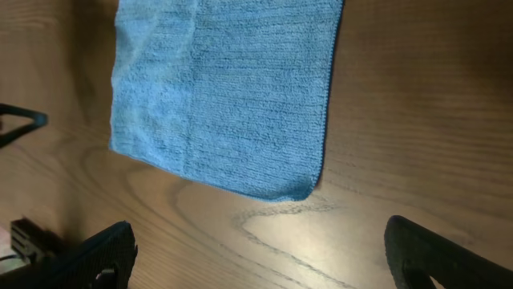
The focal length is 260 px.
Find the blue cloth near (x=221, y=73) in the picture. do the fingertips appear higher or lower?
lower
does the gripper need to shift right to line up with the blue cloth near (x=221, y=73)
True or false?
false
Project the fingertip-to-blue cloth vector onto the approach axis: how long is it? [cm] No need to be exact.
19 cm
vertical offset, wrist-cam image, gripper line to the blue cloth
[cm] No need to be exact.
3 cm up
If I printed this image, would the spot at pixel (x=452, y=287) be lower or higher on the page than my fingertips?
lower
